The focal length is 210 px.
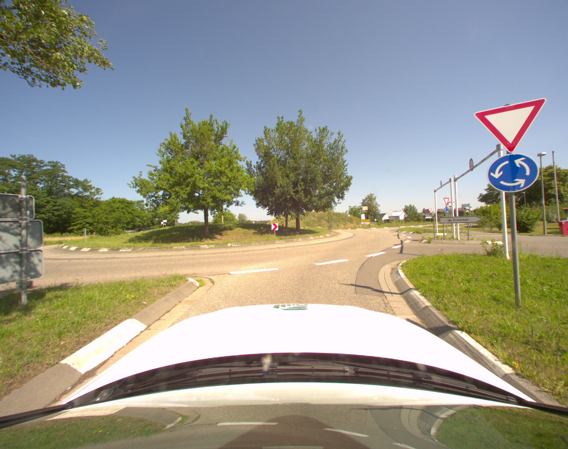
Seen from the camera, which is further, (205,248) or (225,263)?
(205,248)

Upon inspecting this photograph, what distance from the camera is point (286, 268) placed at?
6.96 metres

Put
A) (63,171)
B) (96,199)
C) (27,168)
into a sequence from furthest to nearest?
(96,199) > (63,171) > (27,168)

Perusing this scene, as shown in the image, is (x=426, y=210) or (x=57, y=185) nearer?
(x=426, y=210)

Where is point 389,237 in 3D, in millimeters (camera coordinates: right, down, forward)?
(8029, 1110, 16816)

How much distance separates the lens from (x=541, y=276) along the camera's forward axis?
5.06 m

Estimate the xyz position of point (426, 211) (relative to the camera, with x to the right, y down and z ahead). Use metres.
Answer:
(21.84, -1.80, 33.61)

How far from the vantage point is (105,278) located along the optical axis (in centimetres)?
648

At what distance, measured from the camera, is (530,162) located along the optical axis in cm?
331

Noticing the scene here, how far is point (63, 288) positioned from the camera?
4871 millimetres

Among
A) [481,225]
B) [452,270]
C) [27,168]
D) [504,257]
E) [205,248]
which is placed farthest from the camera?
[27,168]

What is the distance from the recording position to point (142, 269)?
7.54 m

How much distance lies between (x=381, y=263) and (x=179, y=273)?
21.0 ft

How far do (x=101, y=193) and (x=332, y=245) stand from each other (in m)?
90.9

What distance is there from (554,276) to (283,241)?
39.9ft

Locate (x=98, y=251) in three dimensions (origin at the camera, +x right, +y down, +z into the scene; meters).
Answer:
(-11.19, 1.65, 12.53)

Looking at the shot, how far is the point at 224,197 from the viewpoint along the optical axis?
14135 millimetres

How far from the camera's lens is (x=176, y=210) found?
12314mm

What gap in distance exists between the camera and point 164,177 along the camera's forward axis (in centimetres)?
1349

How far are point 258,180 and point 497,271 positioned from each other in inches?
600

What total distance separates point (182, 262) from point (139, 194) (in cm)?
899

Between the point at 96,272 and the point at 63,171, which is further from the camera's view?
the point at 63,171

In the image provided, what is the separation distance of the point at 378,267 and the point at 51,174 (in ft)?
287
